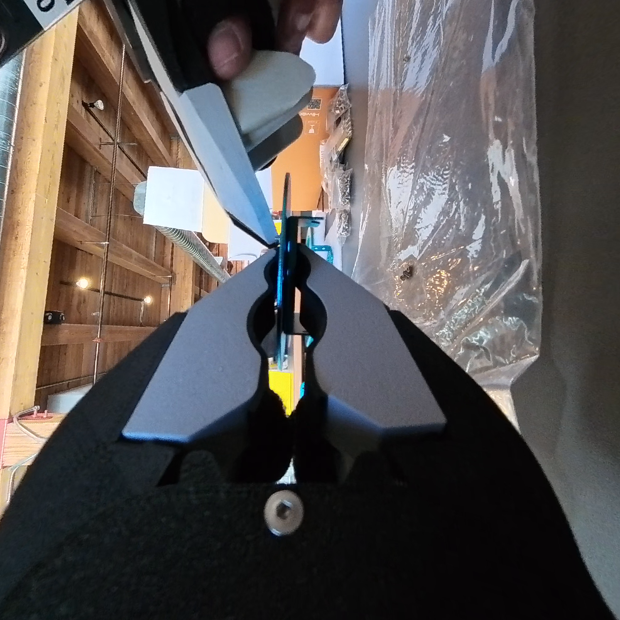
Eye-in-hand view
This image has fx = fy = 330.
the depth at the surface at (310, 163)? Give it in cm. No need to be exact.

That's 49 cm.

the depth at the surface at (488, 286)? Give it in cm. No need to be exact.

That's 12 cm.

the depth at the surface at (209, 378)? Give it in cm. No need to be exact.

That's 8 cm.

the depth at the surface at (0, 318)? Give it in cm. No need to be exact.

That's 243 cm.

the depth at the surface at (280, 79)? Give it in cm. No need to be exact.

That's 13 cm.

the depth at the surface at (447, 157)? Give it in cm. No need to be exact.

That's 15 cm.

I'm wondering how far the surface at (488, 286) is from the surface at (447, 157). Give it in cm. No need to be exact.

Roughly 6 cm in a straight line.

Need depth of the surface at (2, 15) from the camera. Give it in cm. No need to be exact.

Around 13 cm.

